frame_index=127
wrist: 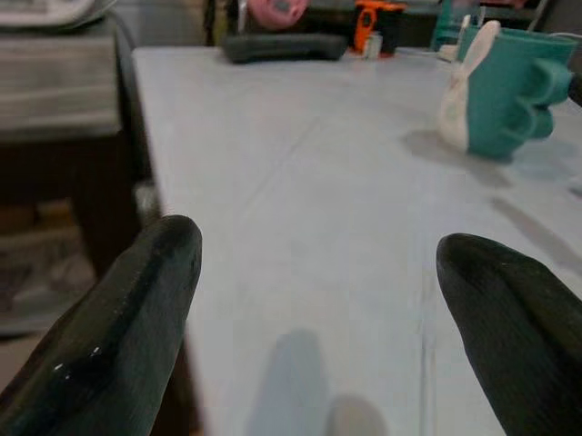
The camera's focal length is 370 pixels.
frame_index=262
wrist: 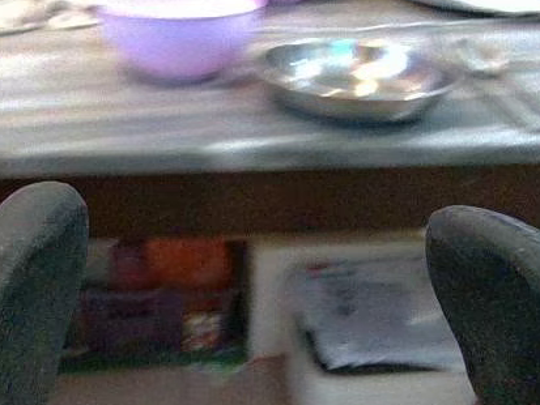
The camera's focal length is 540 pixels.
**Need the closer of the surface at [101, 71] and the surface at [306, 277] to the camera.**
surface at [101, 71]

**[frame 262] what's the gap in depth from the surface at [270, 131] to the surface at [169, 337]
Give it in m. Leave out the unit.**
0.687

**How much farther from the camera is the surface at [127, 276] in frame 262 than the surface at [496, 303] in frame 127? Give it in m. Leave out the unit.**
0.903

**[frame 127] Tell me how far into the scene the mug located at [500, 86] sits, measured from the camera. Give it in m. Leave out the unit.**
0.270

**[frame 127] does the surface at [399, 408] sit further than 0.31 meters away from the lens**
Nope.

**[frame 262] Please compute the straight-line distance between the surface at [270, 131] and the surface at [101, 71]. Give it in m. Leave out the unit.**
0.193

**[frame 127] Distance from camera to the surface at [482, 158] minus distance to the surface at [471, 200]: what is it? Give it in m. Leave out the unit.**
0.060

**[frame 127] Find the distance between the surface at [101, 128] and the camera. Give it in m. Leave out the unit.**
0.339

